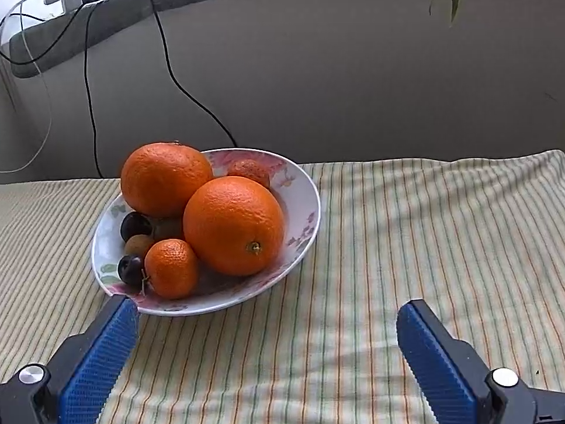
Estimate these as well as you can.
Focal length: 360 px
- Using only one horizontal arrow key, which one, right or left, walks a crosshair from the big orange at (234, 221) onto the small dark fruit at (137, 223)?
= left
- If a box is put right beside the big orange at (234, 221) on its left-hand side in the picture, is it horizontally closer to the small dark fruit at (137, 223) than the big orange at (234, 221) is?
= yes
